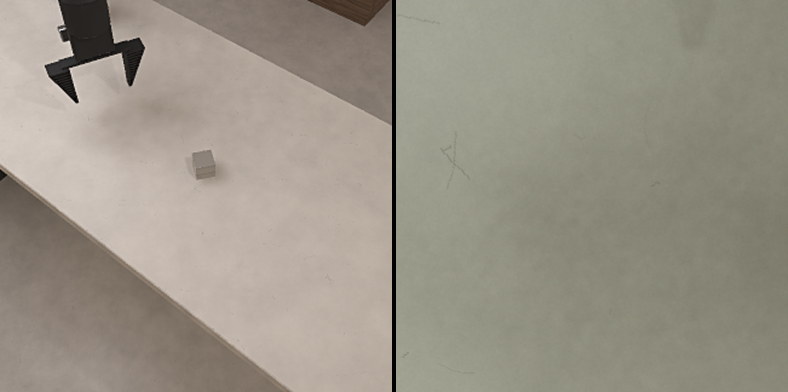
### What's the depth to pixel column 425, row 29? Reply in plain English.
In this image, the depth of pixel column 425, row 29 is roughly 0.130 meters.

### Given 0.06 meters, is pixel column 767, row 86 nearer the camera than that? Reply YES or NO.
NO

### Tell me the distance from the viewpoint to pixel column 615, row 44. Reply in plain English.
Pixel column 615, row 44 sits 0.138 meters from the camera.

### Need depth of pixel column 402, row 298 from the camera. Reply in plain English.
The scene depth at pixel column 402, row 298 is 0.171 meters.

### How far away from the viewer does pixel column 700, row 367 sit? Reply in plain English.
The depth of pixel column 700, row 367 is 0.200 meters.

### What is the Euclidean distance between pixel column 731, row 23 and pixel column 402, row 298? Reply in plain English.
The segment joining pixel column 731, row 23 and pixel column 402, row 298 has a length of 0.149 meters.

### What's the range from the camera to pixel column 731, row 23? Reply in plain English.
Pixel column 731, row 23 appears at a camera distance of 0.140 meters.

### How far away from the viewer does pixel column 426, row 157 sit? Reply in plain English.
From the look of it, pixel column 426, row 157 is 0.147 meters from the camera.

